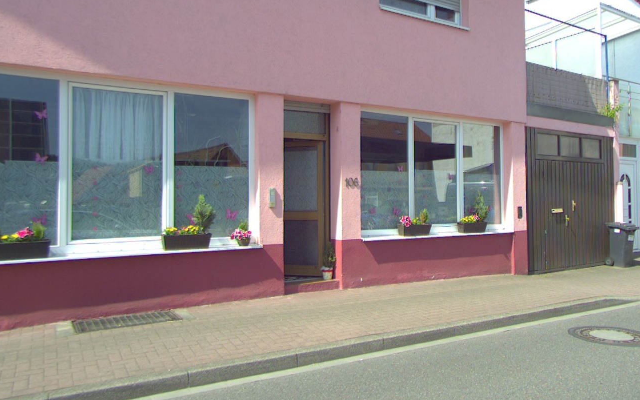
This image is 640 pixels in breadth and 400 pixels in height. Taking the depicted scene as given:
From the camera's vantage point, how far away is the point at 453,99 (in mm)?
8418

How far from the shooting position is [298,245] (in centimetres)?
836

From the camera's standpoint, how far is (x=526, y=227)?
937cm

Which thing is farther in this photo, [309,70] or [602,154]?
[602,154]

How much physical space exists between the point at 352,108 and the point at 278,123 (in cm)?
128

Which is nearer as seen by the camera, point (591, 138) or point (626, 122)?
point (591, 138)

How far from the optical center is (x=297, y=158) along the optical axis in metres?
7.88

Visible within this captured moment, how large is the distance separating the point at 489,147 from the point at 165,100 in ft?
20.8

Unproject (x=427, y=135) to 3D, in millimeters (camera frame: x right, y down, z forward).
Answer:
(2479, -1433, 11220)

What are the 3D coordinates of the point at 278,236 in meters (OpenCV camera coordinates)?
(-0.57, 0.47, 6.84)

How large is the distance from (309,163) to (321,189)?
1.46 feet

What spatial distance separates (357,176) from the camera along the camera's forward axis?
7.44 m

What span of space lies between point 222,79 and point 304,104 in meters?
1.45

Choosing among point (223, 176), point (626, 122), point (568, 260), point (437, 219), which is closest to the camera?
point (223, 176)

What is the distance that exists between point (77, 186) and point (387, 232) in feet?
14.8

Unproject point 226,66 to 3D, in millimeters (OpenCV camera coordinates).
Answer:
(-1217, -1671, 6424)

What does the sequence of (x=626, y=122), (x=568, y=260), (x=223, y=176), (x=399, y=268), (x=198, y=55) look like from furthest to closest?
(x=626, y=122), (x=568, y=260), (x=399, y=268), (x=223, y=176), (x=198, y=55)

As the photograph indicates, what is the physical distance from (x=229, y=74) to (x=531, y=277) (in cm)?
606

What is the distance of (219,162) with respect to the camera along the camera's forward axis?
8.09m

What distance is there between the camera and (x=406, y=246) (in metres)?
7.98

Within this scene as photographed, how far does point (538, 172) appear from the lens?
963 cm

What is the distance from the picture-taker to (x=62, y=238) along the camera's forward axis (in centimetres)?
570

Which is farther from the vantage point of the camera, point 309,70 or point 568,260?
point 568,260
